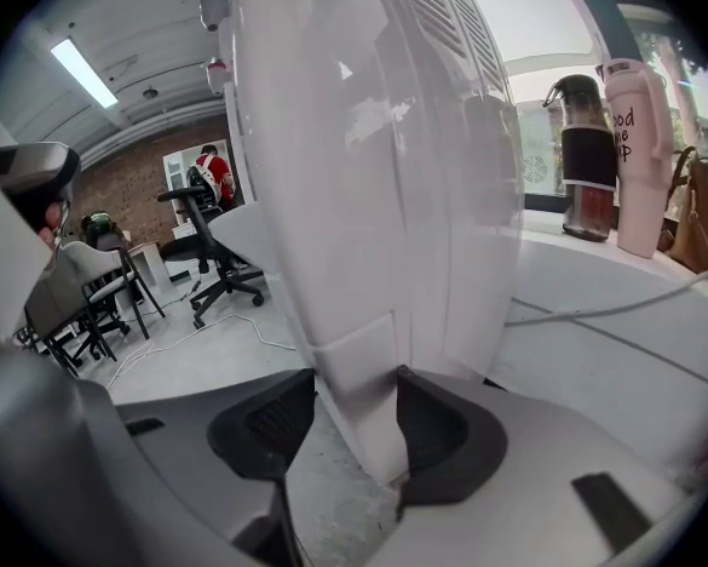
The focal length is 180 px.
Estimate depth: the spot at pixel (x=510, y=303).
8.9 inches.
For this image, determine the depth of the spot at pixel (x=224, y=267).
42.0 inches.
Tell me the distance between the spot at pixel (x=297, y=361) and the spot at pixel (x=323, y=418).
9.5 inches.
